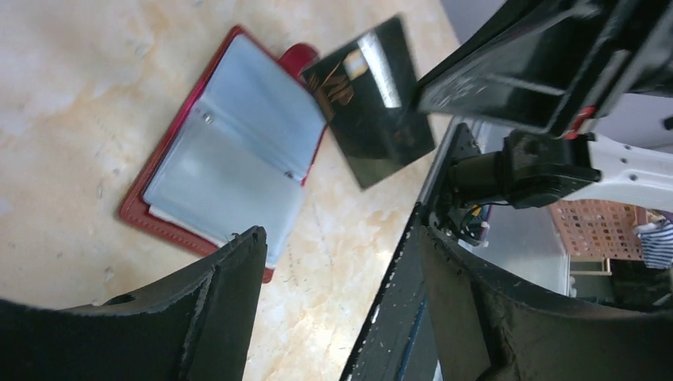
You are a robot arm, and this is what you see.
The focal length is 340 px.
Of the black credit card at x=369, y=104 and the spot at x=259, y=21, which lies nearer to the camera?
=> black credit card at x=369, y=104
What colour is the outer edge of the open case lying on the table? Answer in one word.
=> Red
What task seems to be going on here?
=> A black card seems to be being moved to or from an open case with a pale lining on the table.
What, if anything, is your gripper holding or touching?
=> My gripper isn't holding or touching anything.
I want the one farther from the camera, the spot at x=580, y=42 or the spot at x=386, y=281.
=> spot at x=386, y=281
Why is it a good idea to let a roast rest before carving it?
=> Resting lets the juices settle back into the meat, so less runs out when it's carved.
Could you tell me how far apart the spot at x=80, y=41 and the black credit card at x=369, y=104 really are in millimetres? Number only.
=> 156
